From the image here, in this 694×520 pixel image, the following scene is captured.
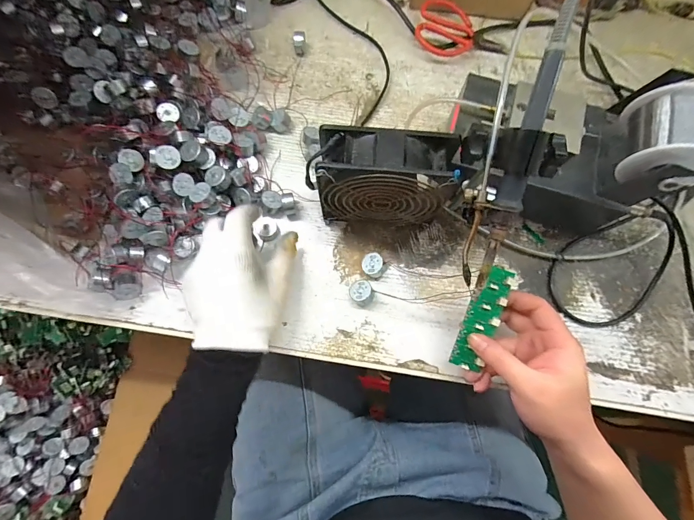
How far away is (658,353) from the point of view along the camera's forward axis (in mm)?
344

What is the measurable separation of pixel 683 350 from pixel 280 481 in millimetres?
457

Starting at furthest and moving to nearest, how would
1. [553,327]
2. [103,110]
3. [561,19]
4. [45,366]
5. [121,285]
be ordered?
[45,366]
[103,110]
[121,285]
[553,327]
[561,19]

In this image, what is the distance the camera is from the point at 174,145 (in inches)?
13.70

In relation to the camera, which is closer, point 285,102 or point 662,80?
point 662,80

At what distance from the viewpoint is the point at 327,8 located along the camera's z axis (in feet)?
1.50

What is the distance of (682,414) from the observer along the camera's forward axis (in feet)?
1.07

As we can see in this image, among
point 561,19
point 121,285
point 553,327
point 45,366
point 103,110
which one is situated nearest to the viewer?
point 561,19

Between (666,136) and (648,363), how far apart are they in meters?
0.22

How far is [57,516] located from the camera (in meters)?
0.46

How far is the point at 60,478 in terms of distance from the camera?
0.47m

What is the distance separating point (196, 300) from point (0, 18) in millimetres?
419

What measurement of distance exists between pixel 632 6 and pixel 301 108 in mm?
486

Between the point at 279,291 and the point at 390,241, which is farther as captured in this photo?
the point at 390,241

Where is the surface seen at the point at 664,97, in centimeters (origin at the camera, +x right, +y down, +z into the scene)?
(27.4, -14.0, 28.9)

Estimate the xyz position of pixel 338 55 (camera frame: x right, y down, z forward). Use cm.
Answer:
(-1.1, -27.2, 44.5)

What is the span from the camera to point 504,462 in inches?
16.58

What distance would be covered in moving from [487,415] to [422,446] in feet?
0.32

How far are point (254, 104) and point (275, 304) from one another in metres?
0.26

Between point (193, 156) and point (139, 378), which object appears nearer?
point (193, 156)

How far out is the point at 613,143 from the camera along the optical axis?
12.85 inches

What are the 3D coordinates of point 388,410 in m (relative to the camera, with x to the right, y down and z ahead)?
(0.060, 0.219, 0.485)

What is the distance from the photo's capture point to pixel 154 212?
35.5 centimetres
